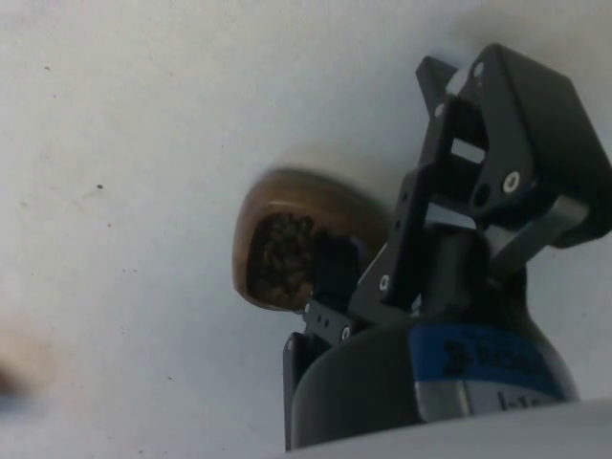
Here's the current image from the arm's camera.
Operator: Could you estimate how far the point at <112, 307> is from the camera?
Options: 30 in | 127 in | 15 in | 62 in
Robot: 15 in
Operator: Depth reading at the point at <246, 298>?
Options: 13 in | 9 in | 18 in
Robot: 13 in
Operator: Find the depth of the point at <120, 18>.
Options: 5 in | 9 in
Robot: 9 in
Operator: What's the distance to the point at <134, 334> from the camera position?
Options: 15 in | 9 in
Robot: 15 in
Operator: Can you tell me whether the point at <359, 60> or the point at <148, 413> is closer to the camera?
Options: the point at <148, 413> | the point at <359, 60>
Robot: the point at <359, 60>
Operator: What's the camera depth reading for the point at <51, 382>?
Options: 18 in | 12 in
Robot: 18 in
